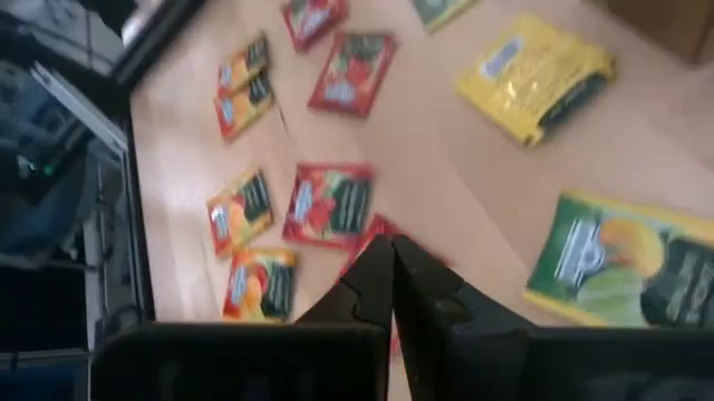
From where the picture was taken, the green sachet at [625, 267] is about 17 cm away.
From the viewpoint of this photo, the spot at [346, 320] is 6 cm away.
The photo places the spot at [685, 59] at a depth of 18 cm.
Straight-line distance, the green sachet at [625, 267] to the spot at [346, 320]: 17 cm.
The direct distance between the spot at [685, 59] and the spot at [526, 212] works out to 11 cm.
The photo places the spot at [60, 247] at a depth of 156 cm.
